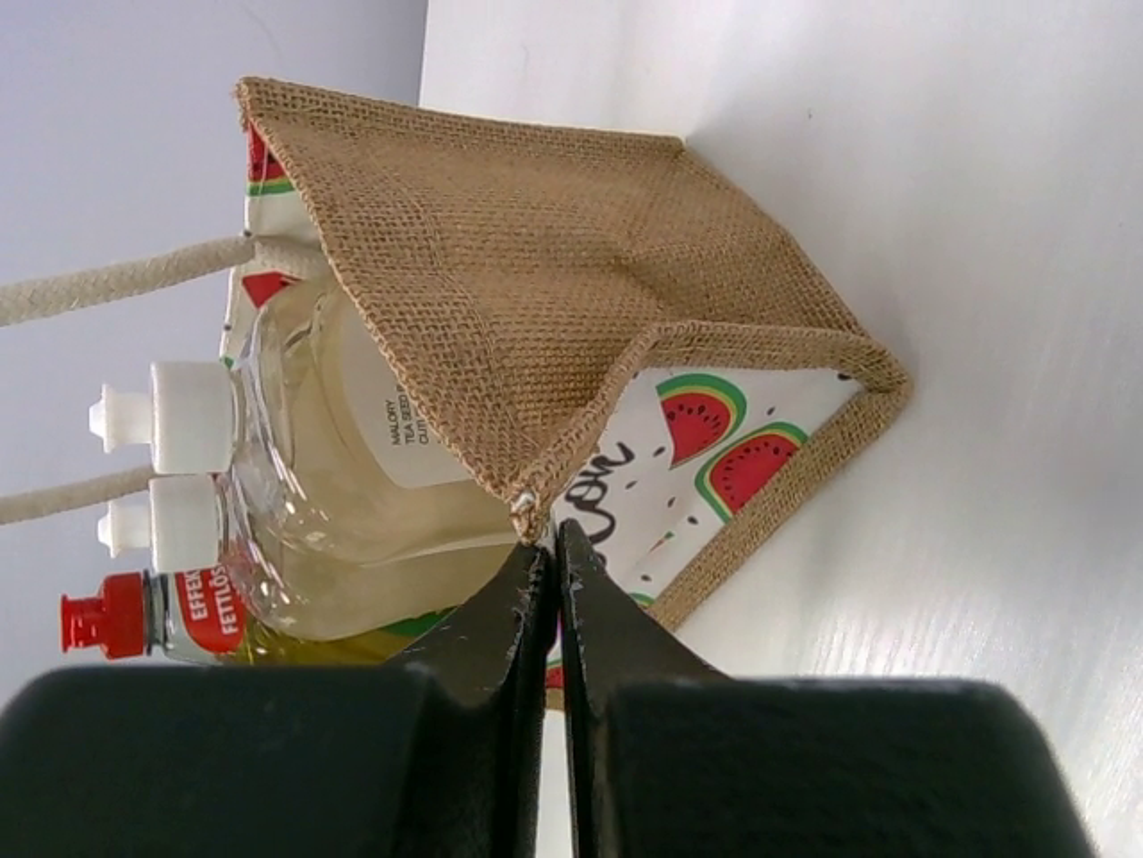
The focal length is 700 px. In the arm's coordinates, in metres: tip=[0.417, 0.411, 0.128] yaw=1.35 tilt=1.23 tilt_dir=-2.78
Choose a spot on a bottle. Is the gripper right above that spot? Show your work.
Bottle: at (347, 522)
Where the gripper would land: (866, 510)
Gap right in the picture ≈ -0.074 m
Gap up in the picture ≈ -0.003 m
Picture right, in the arm's axes = (cos(yaw), sin(yaw)) = (cos(1.35), sin(1.35)) = (0.219, 0.976)
Picture up, in the arm's axes = (-sin(yaw), cos(yaw)) = (-0.976, 0.219)
Move = gap right * picture right + gap up * picture up = -0.074 * (0.219, 0.976) + (-0.003) * (-0.976, 0.219) = (-0.013, -0.073) m
New position = tip + move = (0.417, 0.411) + (-0.013, -0.073) = (0.404, 0.338) m
Distance to move = sqrt((-0.013)^2 + (-0.073)^2) = 0.074 m
Lined up (within 0.02 m)? 0.074 >= 0.02, so no
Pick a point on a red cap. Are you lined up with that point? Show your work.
Red cap: at (109, 621)
Where the gripper would land: (866, 510)
Gap right in the picture ≈ -0.126 m
Gap up in the picture ≈ -0.034 m
Picture right, in the arm's axes = (cos(yaw), sin(yaw)) = (cos(1.35), sin(1.35)) = (0.219, 0.976)
Picture up, in the arm's axes = (-sin(yaw), cos(yaw)) = (-0.976, 0.219)
Move = gap right * picture right + gap up * picture up = -0.126 * (0.219, 0.976) + (-0.034) * (-0.976, 0.219) = (0.006, -0.130) m
New position = tip + move = (0.417, 0.411) + (0.006, -0.130) = (0.423, 0.281) m
Distance to move = sqrt(0.006^2 + (-0.130)^2) = 0.130 m
Lined up (within 0.02 m)? 0.130 >= 0.02, so no
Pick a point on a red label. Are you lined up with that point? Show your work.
Red label: at (211, 612)
Where the gripper would land: (866, 510)
Gap right in the picture ≈ -0.119 m
Gap up in the picture ≈ -0.033 m
Picture right, in the arm's axes = (cos(yaw), sin(yaw)) = (cos(1.35), sin(1.35)) = (0.219, 0.976)
Picture up, in the arm's axes = (-sin(yaw), cos(yaw)) = (-0.976, 0.219)
Move = gap right * picture right + gap up * picture up = -0.119 * (0.219, 0.976) + (-0.033) * (-0.976, 0.219) = (0.006, -0.123) m
New position = tip + move = (0.417, 0.411) + (0.006, -0.123) = (0.423, 0.288) m
Distance to move = sqrt(0.006^2 + (-0.123)^2) = 0.123 m
Lined up (within 0.02 m)? 0.123 >= 0.02, so no
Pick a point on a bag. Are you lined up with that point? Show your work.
Bag: at (613, 338)
Where the gripper would land: (866, 510)
Gap right in the picture ≈ 0.006 m, ignoring height (the point only appears left of the landing spot because of the viewpoint)
Gap up in the picture ≈ 0.041 m
Picture right, in the arm's axes = (cos(yaw), sin(yaw)) = (cos(1.35), sin(1.35)) = (0.219, 0.976)
Picture up, in the arm's axes = (-sin(yaw), cos(yaw)) = (-0.976, 0.219)
Move = gap right * picture right + gap up * picture up = 0.006 * (0.219, 0.976) + 0.041 * (-0.976, 0.219) = (-0.039, 0.015) m
New position = tip + move = (0.417, 0.411) + (-0.039, 0.015) = (0.378, 0.426) m
Distance to move = sqrt((-0.039)^2 + 0.015^2) = 0.042 m
Lined up (within 0.02 m)? 0.042 >= 0.02, so no
